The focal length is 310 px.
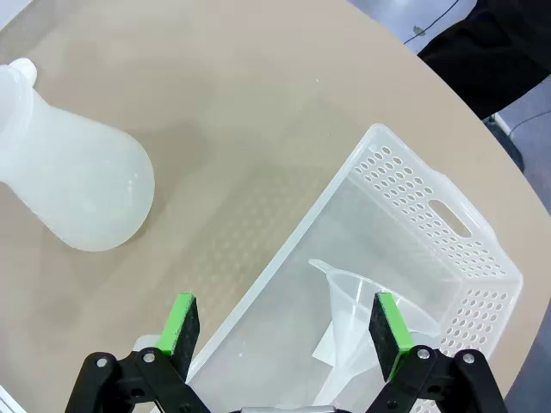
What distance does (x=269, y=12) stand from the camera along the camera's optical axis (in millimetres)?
294

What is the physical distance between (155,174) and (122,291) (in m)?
0.105

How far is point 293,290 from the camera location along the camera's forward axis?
0.861ft

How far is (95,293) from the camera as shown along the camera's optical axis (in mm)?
232

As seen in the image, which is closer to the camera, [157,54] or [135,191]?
[135,191]

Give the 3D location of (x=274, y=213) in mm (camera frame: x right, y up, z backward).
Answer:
(-3, -2, -268)

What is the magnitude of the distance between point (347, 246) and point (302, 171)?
0.078 m

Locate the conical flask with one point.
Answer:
[78,181]

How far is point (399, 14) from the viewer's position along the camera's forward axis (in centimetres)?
136.8

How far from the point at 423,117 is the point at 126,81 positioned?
0.313 m

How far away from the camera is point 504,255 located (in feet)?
0.745

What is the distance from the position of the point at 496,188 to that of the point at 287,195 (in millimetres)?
268

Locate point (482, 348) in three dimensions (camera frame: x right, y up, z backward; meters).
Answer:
(0.185, -0.123, -0.220)

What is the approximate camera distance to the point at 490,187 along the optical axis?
31.9 centimetres

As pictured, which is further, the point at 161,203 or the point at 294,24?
the point at 294,24

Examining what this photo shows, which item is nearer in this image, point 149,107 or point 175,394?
point 175,394

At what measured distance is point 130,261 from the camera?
242 mm

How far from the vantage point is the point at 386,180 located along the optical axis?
26.3 cm

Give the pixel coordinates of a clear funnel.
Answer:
(366,297)
